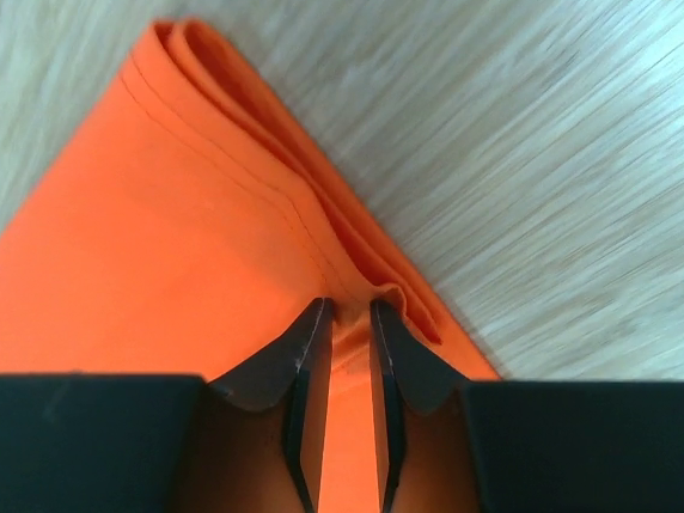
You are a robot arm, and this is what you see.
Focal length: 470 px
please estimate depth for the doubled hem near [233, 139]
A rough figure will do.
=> Approx. 14 centimeters.
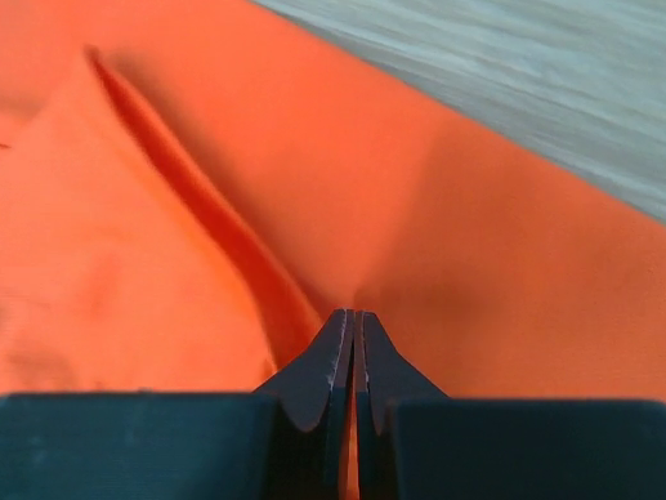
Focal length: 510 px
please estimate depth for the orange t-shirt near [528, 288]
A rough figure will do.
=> Approx. 15 centimeters.
